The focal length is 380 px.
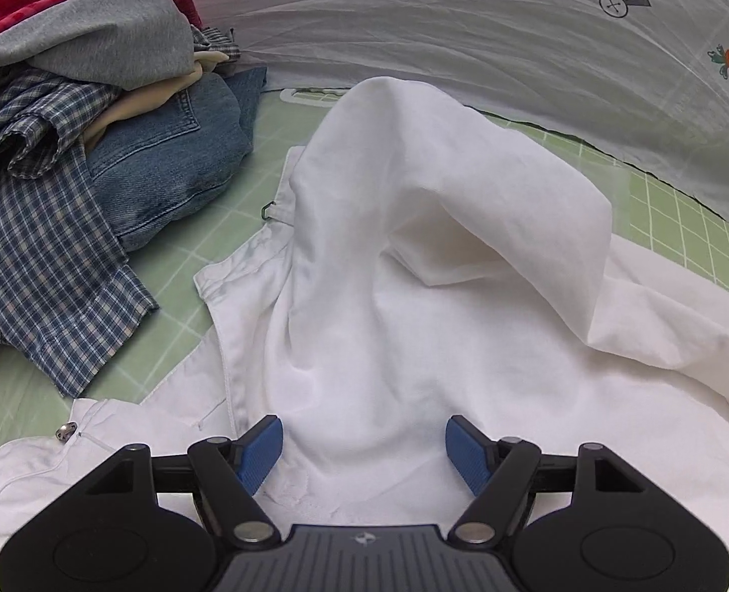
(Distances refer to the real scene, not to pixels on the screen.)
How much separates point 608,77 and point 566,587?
0.401m

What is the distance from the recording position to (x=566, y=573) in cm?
4.0

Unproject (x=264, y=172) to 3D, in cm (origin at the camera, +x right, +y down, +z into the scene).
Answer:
(-8.2, -10.4, 29.3)

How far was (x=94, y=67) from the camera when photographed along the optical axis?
0.167 meters

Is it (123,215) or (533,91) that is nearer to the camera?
(123,215)

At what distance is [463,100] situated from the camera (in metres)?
0.348

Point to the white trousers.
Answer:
[414,290]

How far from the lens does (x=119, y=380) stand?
7.67 inches

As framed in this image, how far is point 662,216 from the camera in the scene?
0.843ft

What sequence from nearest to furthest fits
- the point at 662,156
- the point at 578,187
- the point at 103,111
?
the point at 578,187, the point at 103,111, the point at 662,156

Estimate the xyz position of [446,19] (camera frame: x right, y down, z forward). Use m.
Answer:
(0.080, -0.280, 0.294)

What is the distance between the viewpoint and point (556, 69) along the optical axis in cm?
28.5

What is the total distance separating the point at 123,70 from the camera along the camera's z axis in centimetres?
18.7

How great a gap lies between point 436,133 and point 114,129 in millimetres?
237

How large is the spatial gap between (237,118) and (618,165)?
359mm

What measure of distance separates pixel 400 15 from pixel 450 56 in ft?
0.222

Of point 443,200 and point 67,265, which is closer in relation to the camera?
point 443,200

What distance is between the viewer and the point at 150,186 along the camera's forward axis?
0.220 m
